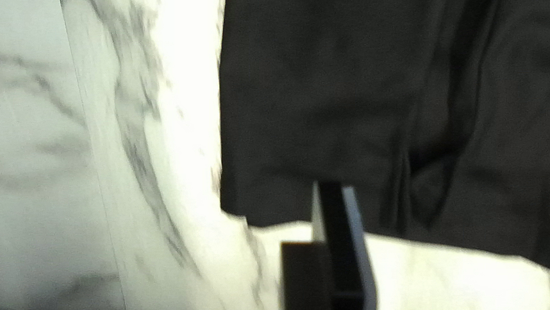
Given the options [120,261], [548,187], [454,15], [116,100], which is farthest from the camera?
[120,261]

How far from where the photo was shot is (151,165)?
0.451m

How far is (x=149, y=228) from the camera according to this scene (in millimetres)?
471

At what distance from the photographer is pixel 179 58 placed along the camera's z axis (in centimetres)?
41.8

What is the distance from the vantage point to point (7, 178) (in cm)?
47.0

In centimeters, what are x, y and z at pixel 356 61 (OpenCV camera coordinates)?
(4.4, -5.0, 39.0)

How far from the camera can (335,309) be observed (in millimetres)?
111

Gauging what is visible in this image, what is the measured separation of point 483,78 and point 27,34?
0.868ft

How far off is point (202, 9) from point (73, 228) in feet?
0.595

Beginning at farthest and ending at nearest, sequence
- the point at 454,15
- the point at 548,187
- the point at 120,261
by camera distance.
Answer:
the point at 120,261
the point at 548,187
the point at 454,15

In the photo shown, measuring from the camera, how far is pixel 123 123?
17.37 inches

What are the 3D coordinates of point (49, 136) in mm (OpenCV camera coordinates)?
(-146, -12, 453)

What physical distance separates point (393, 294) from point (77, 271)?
0.223 m

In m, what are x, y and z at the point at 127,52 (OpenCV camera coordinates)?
(-0.088, -0.060, 0.422)

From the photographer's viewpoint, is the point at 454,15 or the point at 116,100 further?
the point at 116,100

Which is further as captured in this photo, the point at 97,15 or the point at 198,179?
the point at 198,179

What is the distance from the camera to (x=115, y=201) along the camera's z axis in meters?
0.466

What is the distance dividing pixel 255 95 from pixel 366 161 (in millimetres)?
75

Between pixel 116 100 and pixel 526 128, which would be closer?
pixel 526 128

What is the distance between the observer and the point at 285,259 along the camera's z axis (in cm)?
13.3

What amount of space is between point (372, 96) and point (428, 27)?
4.7cm

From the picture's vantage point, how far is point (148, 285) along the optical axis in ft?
1.610

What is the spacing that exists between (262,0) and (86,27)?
10.9cm
